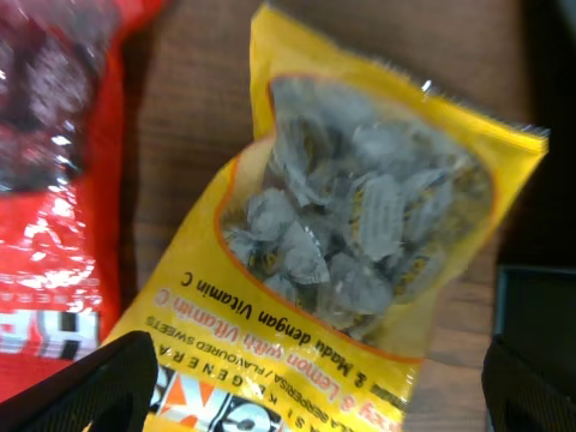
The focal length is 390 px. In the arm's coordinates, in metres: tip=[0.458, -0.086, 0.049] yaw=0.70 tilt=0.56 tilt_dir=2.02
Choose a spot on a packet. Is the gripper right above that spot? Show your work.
Packet: at (351, 211)
Spot straight below the gripper: (302, 334)
Offset right in the image ≈ 0.014 m
Offset up in the image ≈ 0.037 m
Image right, in the arm's axes = (cos(yaw), sin(yaw)) = (cos(0.70), sin(0.70)) = (0.765, 0.644)
Image up, in the arm's axes = (-sin(yaw), cos(yaw)) = (-0.644, 0.765)
Move = offset right × image right + offset up × image up = 0.014 × (0.765, 0.644) + 0.037 × (-0.644, 0.765) = (-0.013, 0.037) m
Goal = tip + move = (0.458, -0.086) + (-0.013, 0.037) = (0.445, -0.049) m
Length of the move = √((-0.013)² + 0.037²) = 0.039 m
Lined up (within 0.02 m)? 0.039 ≥ 0.02, so no
